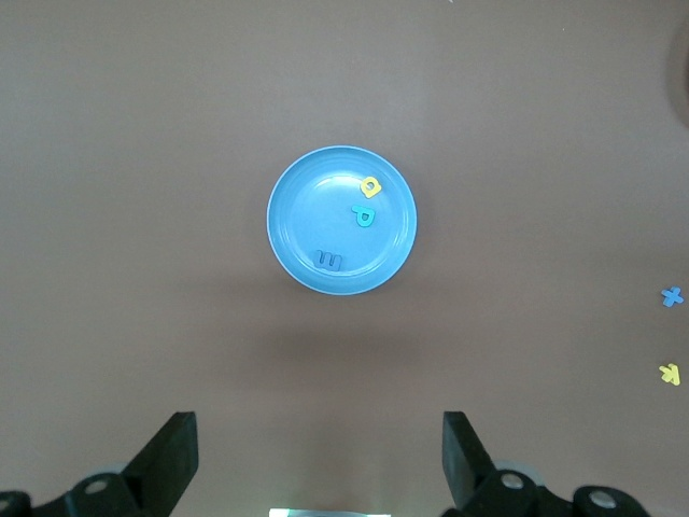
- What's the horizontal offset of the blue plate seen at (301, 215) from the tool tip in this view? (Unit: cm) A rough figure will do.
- Left: 5 cm.
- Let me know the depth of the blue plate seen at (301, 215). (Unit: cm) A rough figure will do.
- Approx. 56 cm.
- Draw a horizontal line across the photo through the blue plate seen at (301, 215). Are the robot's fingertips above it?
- No.
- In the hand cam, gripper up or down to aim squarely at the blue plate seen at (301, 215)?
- Up.
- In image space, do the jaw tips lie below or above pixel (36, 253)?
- Below.
